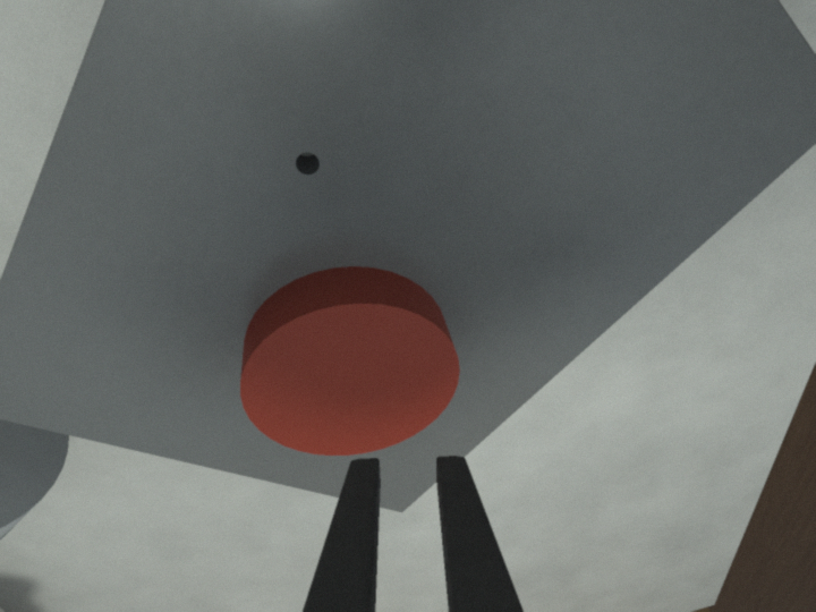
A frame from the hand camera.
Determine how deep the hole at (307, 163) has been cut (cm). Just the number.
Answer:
0.9
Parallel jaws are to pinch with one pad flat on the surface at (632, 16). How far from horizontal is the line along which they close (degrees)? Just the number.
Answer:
90
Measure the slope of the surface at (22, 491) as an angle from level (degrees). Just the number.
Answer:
90
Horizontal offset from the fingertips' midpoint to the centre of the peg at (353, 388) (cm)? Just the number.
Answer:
1.1
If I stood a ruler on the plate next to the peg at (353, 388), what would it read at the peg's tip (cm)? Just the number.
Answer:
1.4
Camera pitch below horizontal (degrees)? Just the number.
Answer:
50
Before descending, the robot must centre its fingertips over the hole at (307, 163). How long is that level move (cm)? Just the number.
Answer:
4.5
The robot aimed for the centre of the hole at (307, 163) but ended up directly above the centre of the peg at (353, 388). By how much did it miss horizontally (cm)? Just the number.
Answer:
5.2
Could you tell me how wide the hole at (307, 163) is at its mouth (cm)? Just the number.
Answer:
0.5
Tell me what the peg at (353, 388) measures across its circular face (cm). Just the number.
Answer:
5.2
